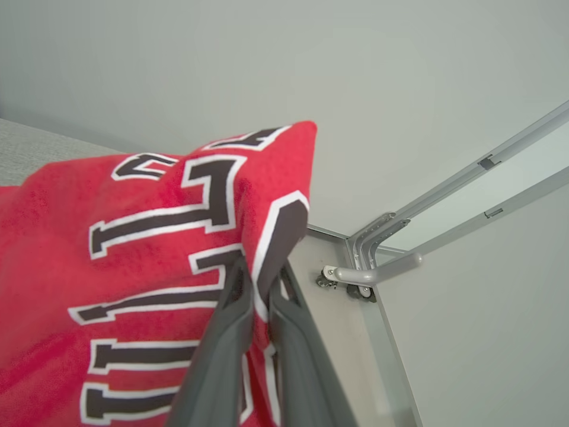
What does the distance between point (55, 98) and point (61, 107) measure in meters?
0.018

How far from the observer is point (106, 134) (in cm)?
53.7

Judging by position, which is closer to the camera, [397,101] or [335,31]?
[335,31]

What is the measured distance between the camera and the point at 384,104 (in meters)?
0.557

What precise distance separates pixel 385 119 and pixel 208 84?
34.1cm

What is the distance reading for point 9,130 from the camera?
9.41 inches

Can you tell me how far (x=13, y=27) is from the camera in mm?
359

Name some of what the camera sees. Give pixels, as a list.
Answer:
- jersey (73, 261)

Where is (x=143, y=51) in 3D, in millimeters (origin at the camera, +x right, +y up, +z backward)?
(-212, 244, -417)

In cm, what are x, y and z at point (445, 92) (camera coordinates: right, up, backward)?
(29.1, 22.0, -55.1)

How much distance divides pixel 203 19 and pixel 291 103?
19.7 cm

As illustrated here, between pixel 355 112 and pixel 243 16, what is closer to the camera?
pixel 243 16

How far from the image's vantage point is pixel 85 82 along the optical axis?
0.443m

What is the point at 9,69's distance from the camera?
15.93 inches

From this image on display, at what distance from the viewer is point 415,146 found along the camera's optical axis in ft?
2.144

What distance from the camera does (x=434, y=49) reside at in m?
0.483

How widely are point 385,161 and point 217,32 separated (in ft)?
1.473
